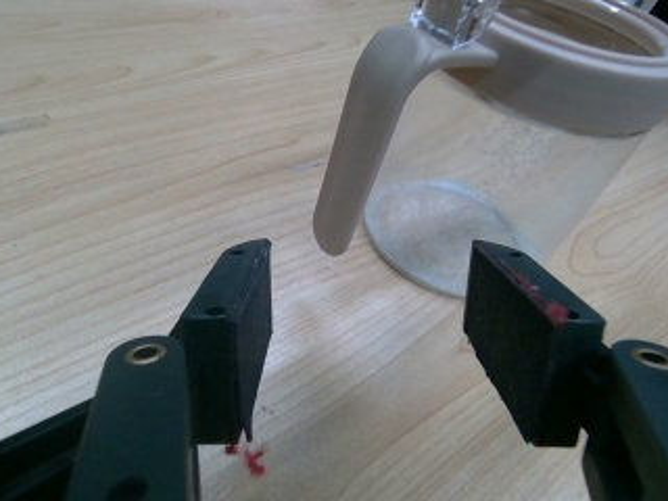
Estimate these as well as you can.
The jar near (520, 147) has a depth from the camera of 12.7 cm.
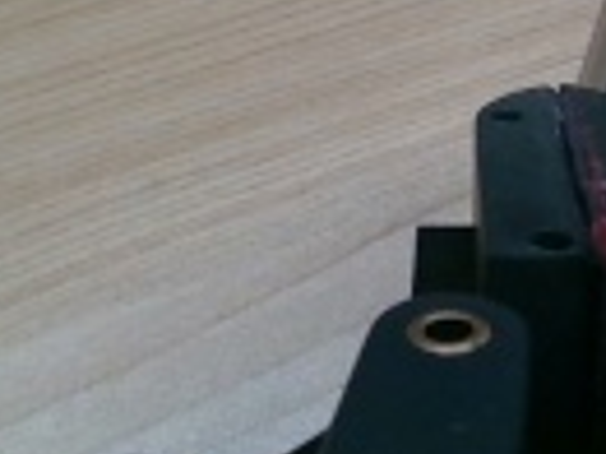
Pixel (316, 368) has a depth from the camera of 15.5 cm.
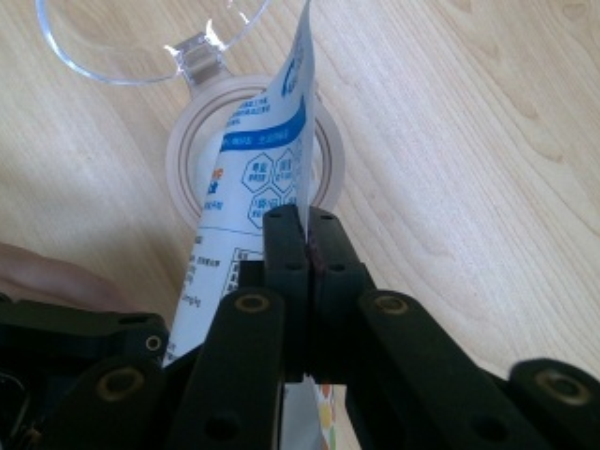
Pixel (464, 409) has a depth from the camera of 5.3 cm.
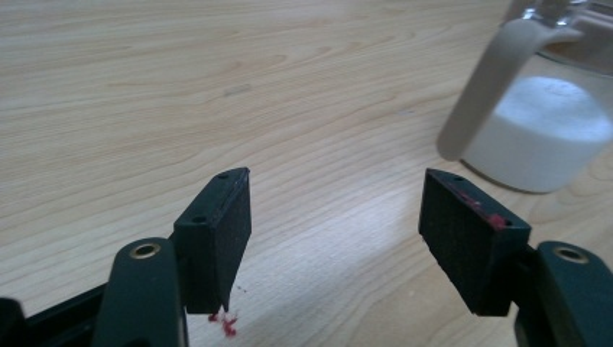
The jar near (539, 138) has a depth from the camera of 16.2 cm.
